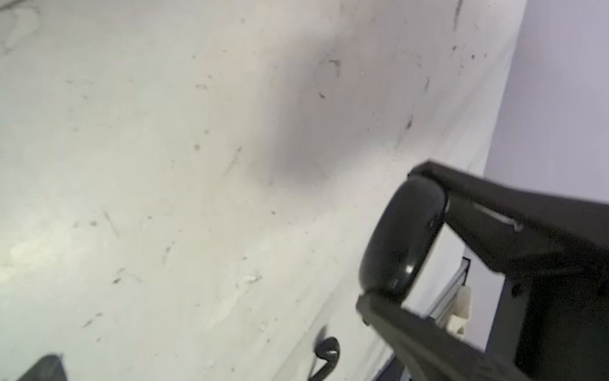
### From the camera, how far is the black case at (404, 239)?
About 173 millimeters.

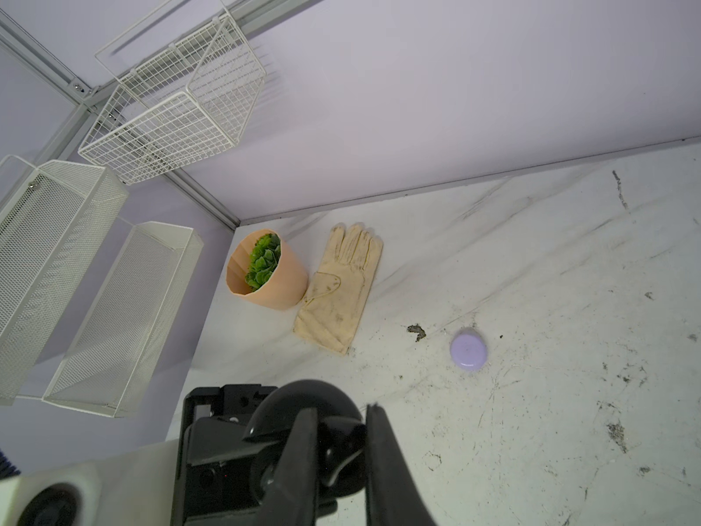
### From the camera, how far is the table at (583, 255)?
About 449 millimeters.

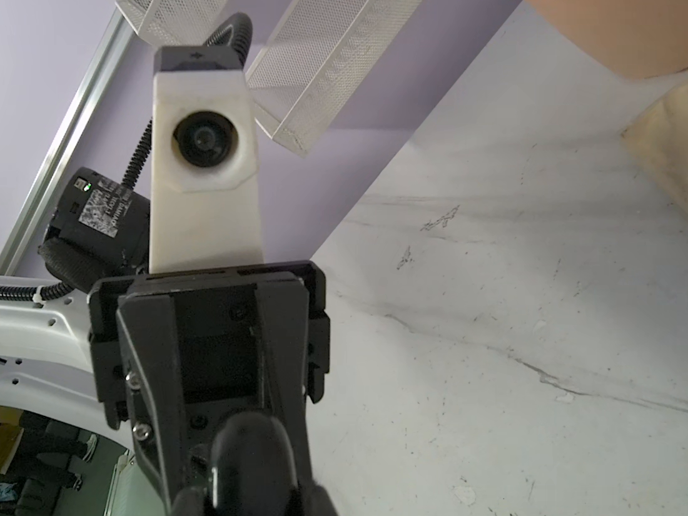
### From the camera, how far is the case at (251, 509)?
About 80 millimeters.

